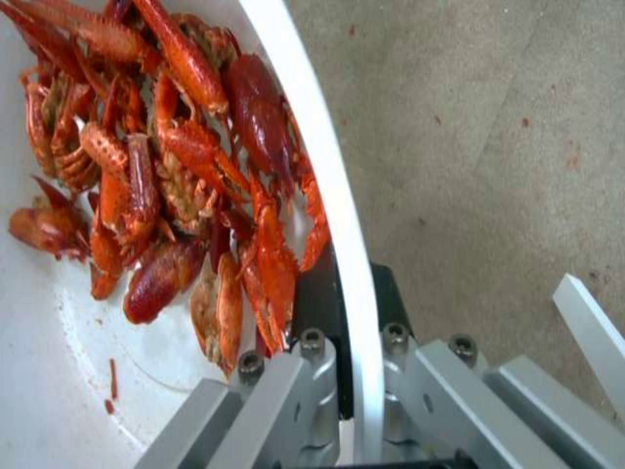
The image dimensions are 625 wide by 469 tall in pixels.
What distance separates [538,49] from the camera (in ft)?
1.952

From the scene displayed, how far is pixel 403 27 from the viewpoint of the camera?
0.639 m

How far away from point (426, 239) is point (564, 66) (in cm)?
34.4

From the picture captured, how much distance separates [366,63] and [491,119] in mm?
263

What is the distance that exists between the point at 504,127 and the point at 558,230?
0.624 feet

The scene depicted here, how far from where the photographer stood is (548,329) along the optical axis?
0.662 meters

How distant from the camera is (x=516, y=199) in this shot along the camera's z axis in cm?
63.7

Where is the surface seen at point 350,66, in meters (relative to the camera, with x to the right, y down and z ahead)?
(0.080, -0.265, 0.671)

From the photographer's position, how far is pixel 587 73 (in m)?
0.586

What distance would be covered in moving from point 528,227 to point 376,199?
307 mm

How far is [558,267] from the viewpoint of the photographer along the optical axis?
0.640 m

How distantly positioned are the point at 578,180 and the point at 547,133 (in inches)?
3.57

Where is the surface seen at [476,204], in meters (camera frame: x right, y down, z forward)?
(0.338, -0.043, 0.654)

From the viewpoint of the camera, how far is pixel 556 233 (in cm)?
63.2

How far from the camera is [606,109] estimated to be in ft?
1.931

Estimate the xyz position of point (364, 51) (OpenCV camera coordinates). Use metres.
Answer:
(0.108, -0.285, 0.661)

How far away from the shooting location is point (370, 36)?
0.656 meters

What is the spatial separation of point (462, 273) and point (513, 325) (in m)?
0.137
